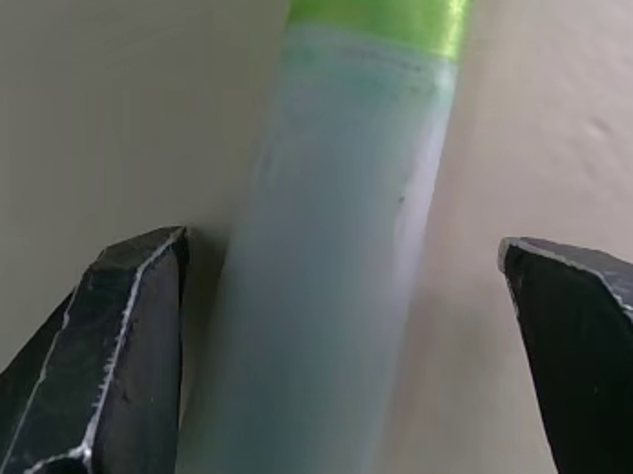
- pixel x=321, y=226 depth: 3.6 inches
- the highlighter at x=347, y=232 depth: 3.6 inches
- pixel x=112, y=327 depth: 2.8 inches
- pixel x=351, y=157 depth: 3.6 inches
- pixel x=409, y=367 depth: 4.2 inches
